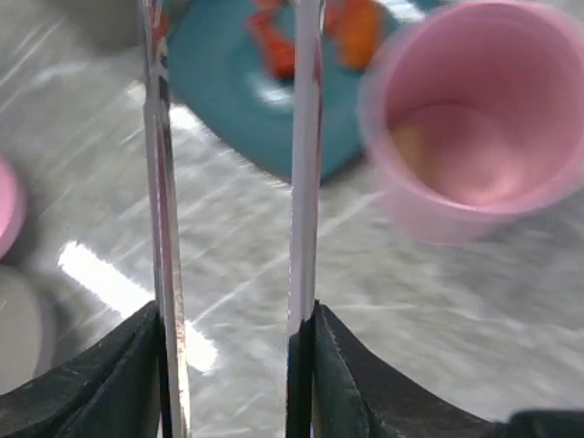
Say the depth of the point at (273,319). Approximately 42.2 centimetres
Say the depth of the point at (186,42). Approximately 43.9 centimetres
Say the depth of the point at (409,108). Approximately 40.3 centimetres
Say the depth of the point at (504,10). Approximately 27.1 centimetres
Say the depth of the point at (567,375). Approximately 38.8 centimetres
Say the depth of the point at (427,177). Approximately 41.2 centimetres
